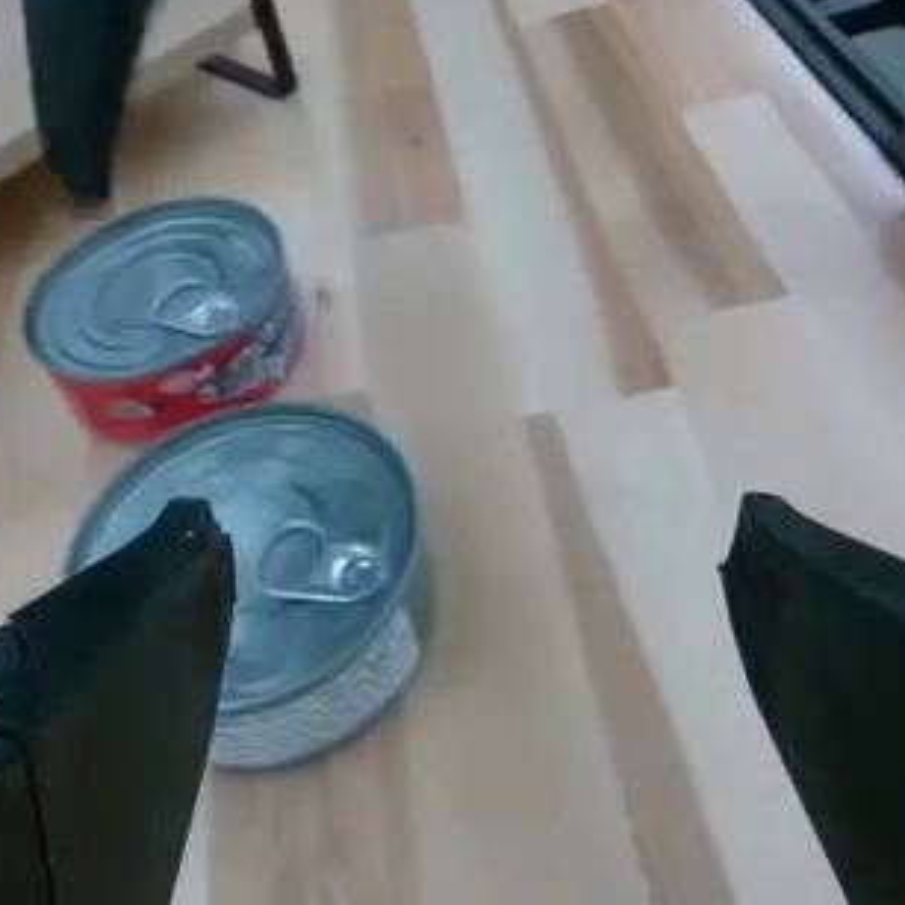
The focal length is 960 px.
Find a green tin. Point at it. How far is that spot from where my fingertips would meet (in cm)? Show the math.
Where the fingertips would meet: at (477, 550), depth ~ 11.0 cm
Green tin: at (278, 564), depth ~ 21.7 cm
Forward = object depth - fingertip depth = 21.7 - 11.0 = 10.7 cm
Right of the fingertips ~ -3.5 cm
Down from the fingertips ~ 2.2 cm
Distance = sqrt(forward**2 + right**2 + down**2) = sqrt(10.7**2 + (-3.5)**2 + 2.2**2) = 11.5 cm
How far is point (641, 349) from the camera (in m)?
0.284
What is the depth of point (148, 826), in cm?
7.9
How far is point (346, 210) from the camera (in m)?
0.365
